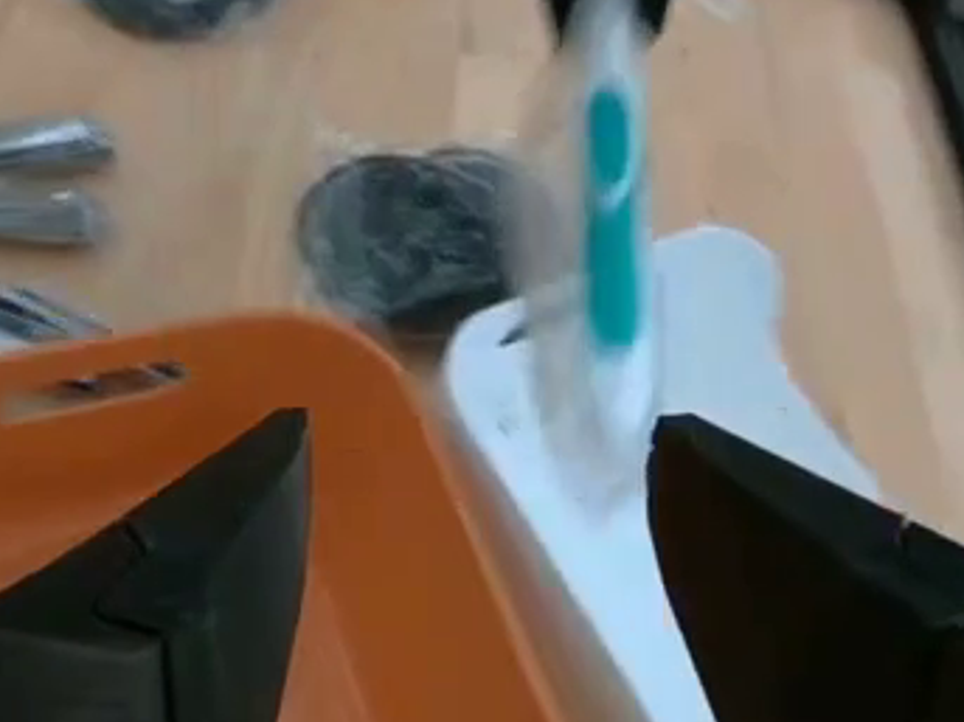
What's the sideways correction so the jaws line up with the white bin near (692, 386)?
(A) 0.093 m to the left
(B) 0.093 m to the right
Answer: (B)
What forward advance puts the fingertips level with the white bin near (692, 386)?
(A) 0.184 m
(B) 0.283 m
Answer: (A)
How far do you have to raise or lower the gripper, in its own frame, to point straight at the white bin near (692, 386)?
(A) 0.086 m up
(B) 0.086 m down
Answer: (B)
